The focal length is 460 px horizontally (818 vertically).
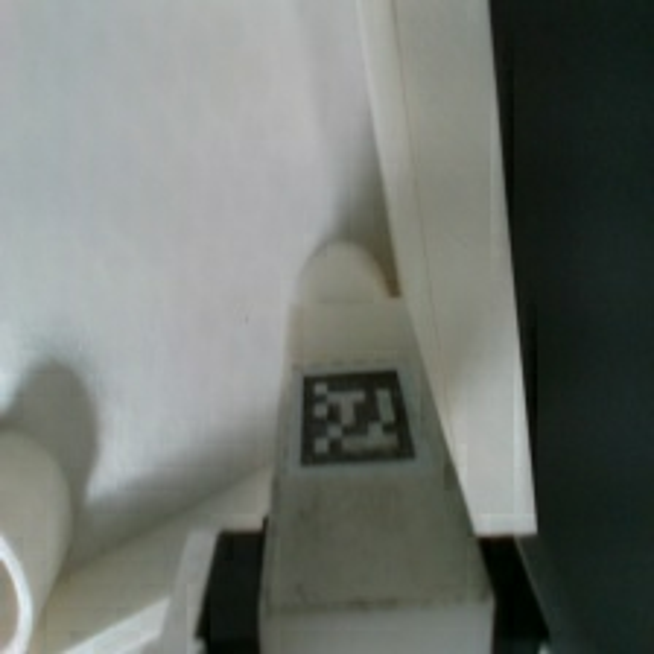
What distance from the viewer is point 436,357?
12.5cm

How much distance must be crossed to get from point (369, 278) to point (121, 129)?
0.076 meters

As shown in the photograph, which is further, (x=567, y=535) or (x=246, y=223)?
(x=567, y=535)

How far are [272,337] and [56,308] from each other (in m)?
0.067

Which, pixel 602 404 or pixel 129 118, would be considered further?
pixel 602 404

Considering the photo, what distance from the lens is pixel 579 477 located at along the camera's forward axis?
16.7 cm

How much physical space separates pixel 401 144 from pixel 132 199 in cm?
8.1

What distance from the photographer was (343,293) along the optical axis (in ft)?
0.444

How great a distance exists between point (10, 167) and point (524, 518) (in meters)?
0.162

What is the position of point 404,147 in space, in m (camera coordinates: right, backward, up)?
(0.018, -0.112, 0.024)

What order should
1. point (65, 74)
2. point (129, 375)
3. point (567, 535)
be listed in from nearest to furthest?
point (65, 74), point (129, 375), point (567, 535)

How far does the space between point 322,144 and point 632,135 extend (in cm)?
9.4

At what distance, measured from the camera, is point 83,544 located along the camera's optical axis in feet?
0.537

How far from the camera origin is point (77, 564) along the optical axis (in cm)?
16.5

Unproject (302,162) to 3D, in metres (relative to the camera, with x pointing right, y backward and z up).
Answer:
(-0.009, -0.138, 0.027)

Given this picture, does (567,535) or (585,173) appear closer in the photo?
(585,173)

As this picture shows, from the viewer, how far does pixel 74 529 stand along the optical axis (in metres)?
0.162

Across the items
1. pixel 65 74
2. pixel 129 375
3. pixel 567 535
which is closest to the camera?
pixel 65 74

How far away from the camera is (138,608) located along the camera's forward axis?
14.3 centimetres

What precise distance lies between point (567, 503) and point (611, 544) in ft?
0.072

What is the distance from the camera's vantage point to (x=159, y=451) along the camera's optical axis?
0.157m

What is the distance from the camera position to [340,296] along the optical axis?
135 millimetres

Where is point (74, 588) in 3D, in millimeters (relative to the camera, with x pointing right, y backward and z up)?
(-89, -161, -52)
